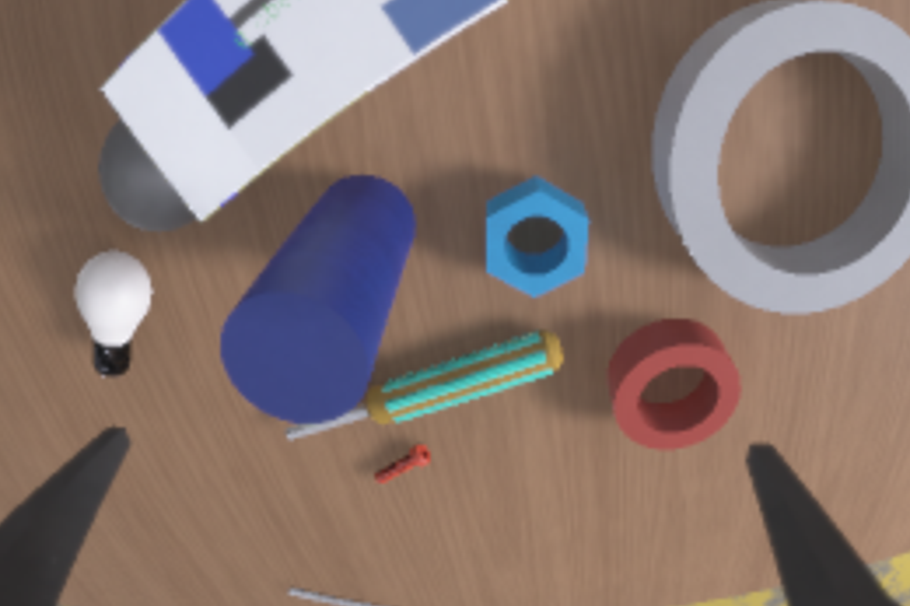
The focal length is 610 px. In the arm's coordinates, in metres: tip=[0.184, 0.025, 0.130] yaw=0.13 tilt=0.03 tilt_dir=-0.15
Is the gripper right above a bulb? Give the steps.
Bulb: at (113, 306)
Where the gripper would land: (459, 196)
Error right in the image: about -0.125 m
Error up in the image: about -0.025 m
Image right, in the arm's axes = (cos(yaw), sin(yaw)) = (cos(0.13), sin(0.13)) = (0.992, 0.130)
Image up, in the arm's axes = (-sin(yaw), cos(yaw)) = (-0.130, 0.992)
Move = error right * image right + error up * image up = -0.125 * (0.992, 0.130) + (-0.025) * (-0.130, 0.992) = (-0.121, -0.041) m
New position = tip + move = (0.184, 0.025) + (-0.121, -0.041) = (0.063, -0.016) m
Distance to move = sqrt((-0.121)^2 + (-0.041)^2) = 0.128 m
Lined up (within 0.02 m)? 0.128 >= 0.02, so no
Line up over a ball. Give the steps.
Ball: at (138, 183)
Where the gripper would land: (459, 196)
Error right in the image: about -0.092 m
Error up in the image: about 0.023 m
Image right, in the arm's axes = (cos(yaw), sin(yaw)) = (cos(0.13), sin(0.13)) = (0.992, 0.130)
Image up, in the arm's axes = (-sin(yaw), cos(yaw)) = (-0.130, 0.992)
Move = error right * image right + error up * image up = -0.092 * (0.992, 0.130) + 0.023 * (-0.130, 0.992) = (-0.094, 0.011) m
New position = tip + move = (0.184, 0.025) + (-0.094, 0.011) = (0.090, 0.036) m
Distance to move = sqrt((-0.094)^2 + 0.011^2) = 0.095 m
Already lined up (within 0.02 m)? 0.095 >= 0.02, so no
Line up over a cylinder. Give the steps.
Cylinder: at (320, 306)
Where the gripper would land: (459, 196)
Error right in the image: about -0.025 m
Error up in the image: about 0.005 m, ignoring height (the point only appears below the landing spot because of the viewpoint)
Image right, in the arm's axes = (cos(yaw), sin(yaw)) = (cos(0.13), sin(0.13)) = (0.992, 0.130)
Image up, in the arm's axes = (-sin(yaw), cos(yaw)) = (-0.130, 0.992)
Move = error right * image right + error up * image up = -0.025 * (0.992, 0.130) + 0.005 * (-0.130, 0.992) = (-0.025, 0.002) m
New position = tip + move = (0.184, 0.025) + (-0.025, 0.002) = (0.159, 0.027) m
Distance to move = sqrt((-0.025)^2 + 0.002^2) = 0.025 m
Already lined up (within 0.02 m)? 0.025 >= 0.02, so no
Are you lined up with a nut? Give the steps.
Nut: at (540, 264)
Where the gripper would land: (459, 196)
Error right in the image: about 0.028 m
Error up in the image: about -0.021 m
Image right, in the arm's axes = (cos(yaw), sin(yaw)) = (cos(0.13), sin(0.13)) = (0.992, 0.130)
Image up, in the arm's axes = (-sin(yaw), cos(yaw)) = (-0.130, 0.992)
Move = error right * image right + error up * image up = 0.028 * (0.992, 0.130) + (-0.021) * (-0.130, 0.992) = (0.031, -0.017) m
New position = tip + move = (0.184, 0.025) + (0.031, -0.017) = (0.215, 0.008) m
Distance to move = sqrt(0.031^2 + (-0.017)^2) = 0.035 m
Lined up (within 0.02 m)? 0.035 >= 0.02, so no
